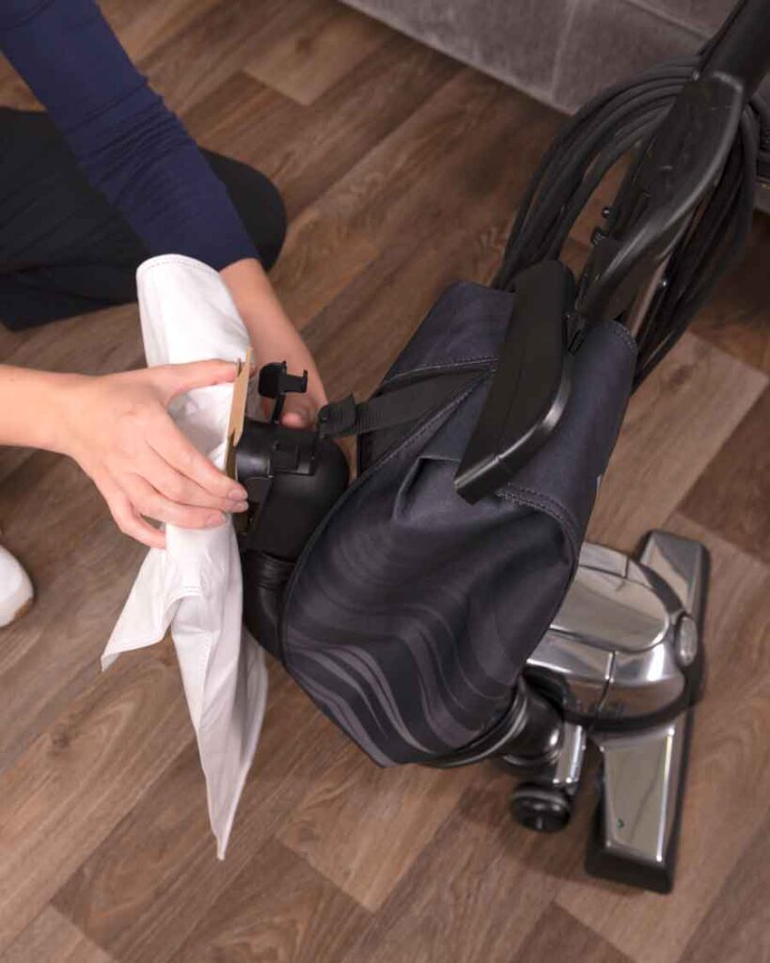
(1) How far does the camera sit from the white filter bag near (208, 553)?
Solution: 1.27 metres
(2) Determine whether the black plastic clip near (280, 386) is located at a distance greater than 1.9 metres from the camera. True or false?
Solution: False
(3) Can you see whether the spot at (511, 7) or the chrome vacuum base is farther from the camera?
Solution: The spot at (511, 7)
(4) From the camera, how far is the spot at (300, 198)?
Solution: 2.33 metres
